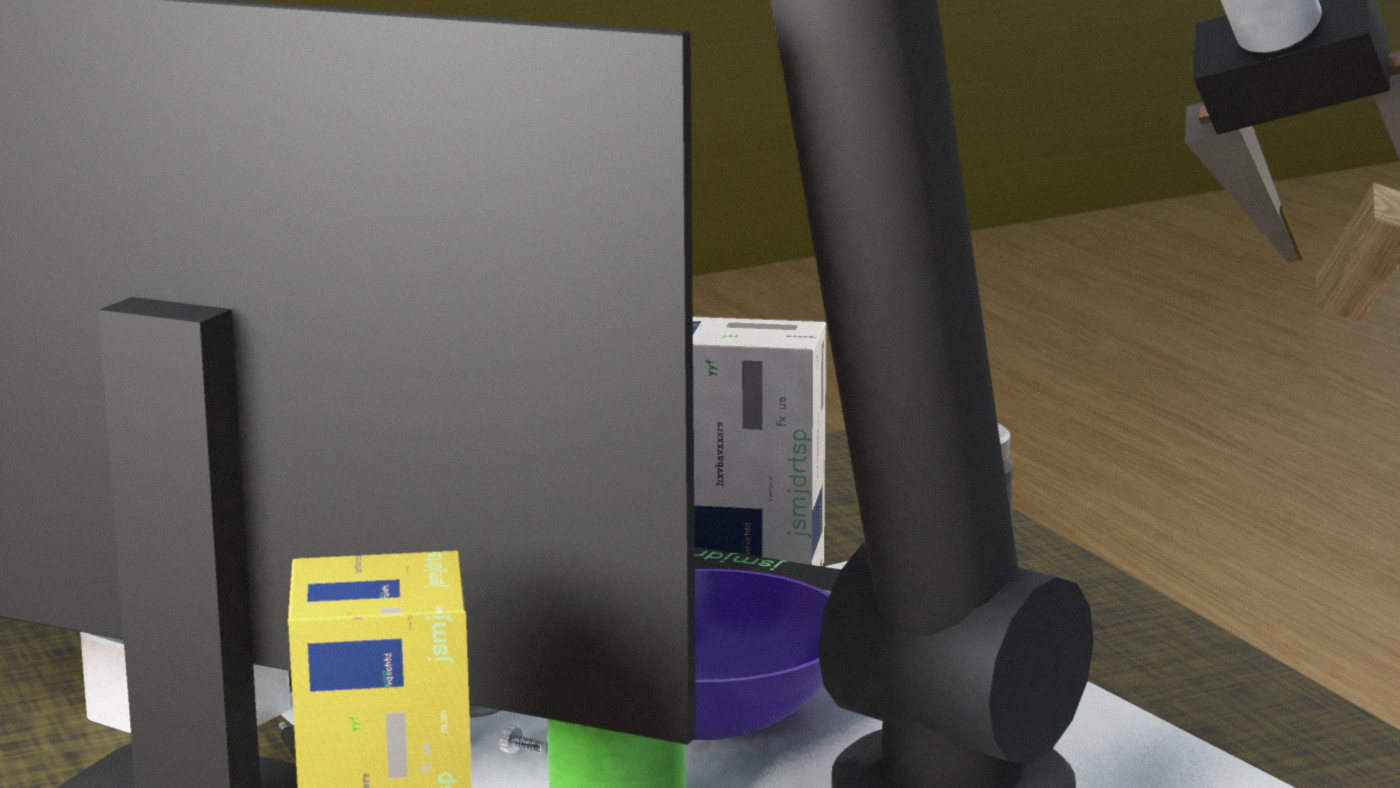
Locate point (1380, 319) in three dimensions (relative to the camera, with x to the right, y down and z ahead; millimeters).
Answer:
(1358, -149, 5264)

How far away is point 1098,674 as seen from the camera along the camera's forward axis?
58.84 inches

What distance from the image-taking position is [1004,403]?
474.3cm

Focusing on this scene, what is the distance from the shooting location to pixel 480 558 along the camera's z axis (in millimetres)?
1175

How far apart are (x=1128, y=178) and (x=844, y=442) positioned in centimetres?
444.5

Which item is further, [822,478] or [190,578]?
[822,478]

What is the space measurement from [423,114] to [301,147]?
0.065 metres

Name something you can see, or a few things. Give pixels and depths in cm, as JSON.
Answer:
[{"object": "bolt", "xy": [517, 741], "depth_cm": 139.3}]

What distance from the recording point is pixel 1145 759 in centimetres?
138.6

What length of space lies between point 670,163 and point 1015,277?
15.005 feet

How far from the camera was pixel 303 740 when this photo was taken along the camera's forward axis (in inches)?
41.68

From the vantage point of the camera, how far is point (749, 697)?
136.6 cm

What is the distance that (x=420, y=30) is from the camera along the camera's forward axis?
1114mm

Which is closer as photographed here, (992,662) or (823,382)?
(992,662)

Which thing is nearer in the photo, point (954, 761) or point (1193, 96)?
point (954, 761)

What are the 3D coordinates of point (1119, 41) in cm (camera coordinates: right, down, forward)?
(97.0, -81.5, 609.9)

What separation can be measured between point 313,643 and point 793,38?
31.9 cm

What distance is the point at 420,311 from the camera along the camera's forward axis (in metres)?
1.152
